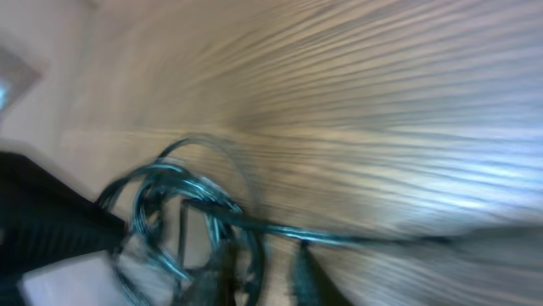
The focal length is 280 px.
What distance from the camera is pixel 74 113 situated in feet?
2.446

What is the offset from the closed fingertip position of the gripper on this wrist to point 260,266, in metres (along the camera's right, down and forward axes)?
(-0.008, 0.069, 0.154)

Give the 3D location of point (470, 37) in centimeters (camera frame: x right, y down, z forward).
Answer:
(13.1, -7.4, 17.8)

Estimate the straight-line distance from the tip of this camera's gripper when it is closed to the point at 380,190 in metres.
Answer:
0.128

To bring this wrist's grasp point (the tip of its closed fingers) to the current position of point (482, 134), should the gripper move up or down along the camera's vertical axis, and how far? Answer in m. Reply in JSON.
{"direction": "up", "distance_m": 0.045}

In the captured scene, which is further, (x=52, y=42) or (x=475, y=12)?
(x=52, y=42)

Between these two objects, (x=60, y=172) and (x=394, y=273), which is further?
(x=60, y=172)

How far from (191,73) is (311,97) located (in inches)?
8.49

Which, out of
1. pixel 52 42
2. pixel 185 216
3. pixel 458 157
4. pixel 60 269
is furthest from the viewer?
pixel 52 42

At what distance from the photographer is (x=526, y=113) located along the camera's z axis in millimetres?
153

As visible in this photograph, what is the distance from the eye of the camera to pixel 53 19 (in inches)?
30.68

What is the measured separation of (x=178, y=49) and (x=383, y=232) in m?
0.392

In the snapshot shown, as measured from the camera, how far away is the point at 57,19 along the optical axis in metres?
0.786

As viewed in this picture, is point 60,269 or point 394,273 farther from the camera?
point 60,269

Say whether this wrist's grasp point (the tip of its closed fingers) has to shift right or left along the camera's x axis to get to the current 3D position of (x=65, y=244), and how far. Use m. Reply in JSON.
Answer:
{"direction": "left", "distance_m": 0.121}

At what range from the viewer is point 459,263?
159 millimetres

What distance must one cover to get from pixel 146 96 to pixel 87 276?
13.24 inches

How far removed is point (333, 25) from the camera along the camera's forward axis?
24.9 centimetres

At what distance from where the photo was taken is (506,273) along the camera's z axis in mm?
146

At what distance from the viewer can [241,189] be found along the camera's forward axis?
284 millimetres

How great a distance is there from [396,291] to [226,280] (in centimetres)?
15.3

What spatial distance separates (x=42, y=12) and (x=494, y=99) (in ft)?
3.397

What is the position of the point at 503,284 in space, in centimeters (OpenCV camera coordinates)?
(12.5, 7.1, 14.5)

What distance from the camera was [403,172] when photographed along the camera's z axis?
188 millimetres

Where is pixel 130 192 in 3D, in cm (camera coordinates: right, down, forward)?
(-22.3, 6.6, 44.1)

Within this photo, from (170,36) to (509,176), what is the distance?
478 millimetres

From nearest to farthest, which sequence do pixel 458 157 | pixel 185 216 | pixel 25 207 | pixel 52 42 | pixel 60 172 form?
pixel 25 207
pixel 458 157
pixel 185 216
pixel 60 172
pixel 52 42
